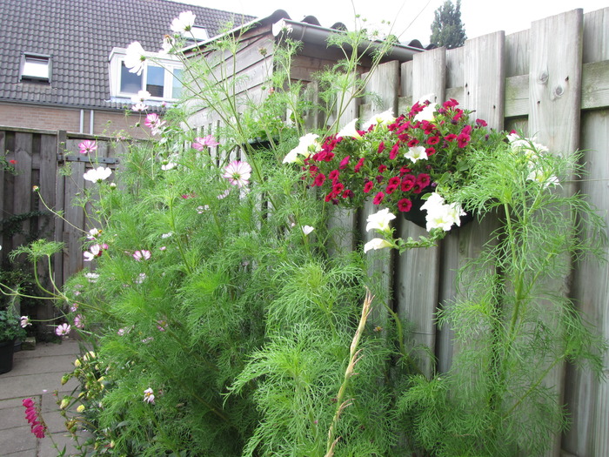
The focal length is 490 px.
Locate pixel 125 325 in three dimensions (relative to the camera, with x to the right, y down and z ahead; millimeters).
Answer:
(-920, 497, 2520)

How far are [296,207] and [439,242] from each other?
0.63 m

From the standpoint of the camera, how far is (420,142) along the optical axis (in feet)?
5.65

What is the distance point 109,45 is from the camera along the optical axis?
16.1m

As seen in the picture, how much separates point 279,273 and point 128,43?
1673 centimetres

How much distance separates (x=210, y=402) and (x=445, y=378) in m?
1.19

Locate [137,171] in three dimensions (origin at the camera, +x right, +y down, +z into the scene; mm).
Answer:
(-1238, -420, 3639)

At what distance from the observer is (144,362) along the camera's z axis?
2.34 metres

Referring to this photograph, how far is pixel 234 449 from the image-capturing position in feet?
7.69

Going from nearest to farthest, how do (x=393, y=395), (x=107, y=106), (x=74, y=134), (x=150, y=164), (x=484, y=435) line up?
(x=484, y=435), (x=393, y=395), (x=150, y=164), (x=74, y=134), (x=107, y=106)

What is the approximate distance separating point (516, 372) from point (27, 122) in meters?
15.9

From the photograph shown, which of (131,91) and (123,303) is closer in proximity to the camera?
(123,303)

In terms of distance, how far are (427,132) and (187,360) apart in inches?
58.6

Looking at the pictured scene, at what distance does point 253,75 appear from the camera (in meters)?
3.46

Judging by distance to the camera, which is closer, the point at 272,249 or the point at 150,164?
the point at 272,249

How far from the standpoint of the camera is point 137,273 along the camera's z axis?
2514 mm

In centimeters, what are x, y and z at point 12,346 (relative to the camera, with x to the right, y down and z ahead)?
(-263, 107, 441)

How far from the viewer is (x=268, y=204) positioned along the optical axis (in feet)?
9.71

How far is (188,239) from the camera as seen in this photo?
2814 mm

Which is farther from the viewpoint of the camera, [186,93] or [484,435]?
[186,93]

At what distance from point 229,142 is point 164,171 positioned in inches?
17.3

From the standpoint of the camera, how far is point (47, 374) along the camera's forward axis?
4.38 m

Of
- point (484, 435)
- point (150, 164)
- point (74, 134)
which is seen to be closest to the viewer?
point (484, 435)
